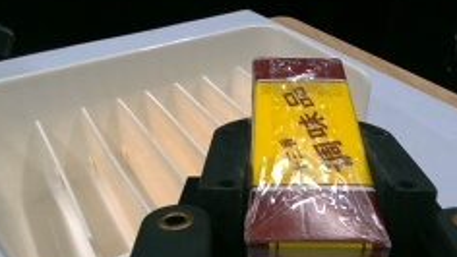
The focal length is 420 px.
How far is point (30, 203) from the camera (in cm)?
29.6
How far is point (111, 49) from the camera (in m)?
0.522
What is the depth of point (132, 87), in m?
0.311
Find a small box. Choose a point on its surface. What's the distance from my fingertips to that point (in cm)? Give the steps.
Where the fingertips would meet: pixel (295, 165), depth ≈ 11.2 cm
Small box: pixel (318, 244), depth ≈ 7.1 cm
Forward = object depth − fingertip depth = 7.1 − 11.2 = -4.1 cm
Right of the fingertips ≈ 0.1 cm
Down from the fingertips ≈ 1.1 cm
Distance = √(forward² + right² + down²) = √((-4.1)² + 0.1² + 1.1²) = 4.2 cm
